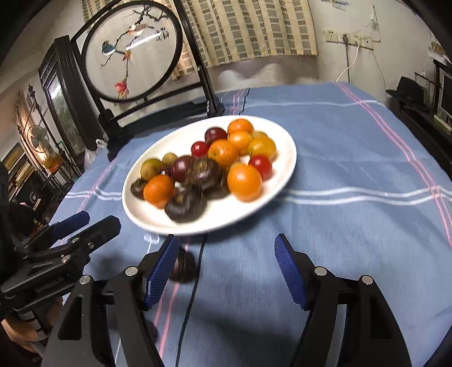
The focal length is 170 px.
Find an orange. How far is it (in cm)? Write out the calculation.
Position in the image: (159, 190)
Edges: (149, 203), (169, 176)
Size in pixels = sqrt((169 - 149)^2 + (203 - 176)^2) = 34 px
True size ≈ 4.2 cm
Depth = focal length * true size / size in pixels = 170 * 4.2 / 34 = 21.0 cm
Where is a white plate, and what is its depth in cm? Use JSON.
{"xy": [223, 212], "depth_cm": 19.4}
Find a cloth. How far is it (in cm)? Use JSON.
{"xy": [364, 201], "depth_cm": 14.9}
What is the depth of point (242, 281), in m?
0.139
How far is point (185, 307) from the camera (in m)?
0.132
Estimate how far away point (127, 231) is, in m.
0.217
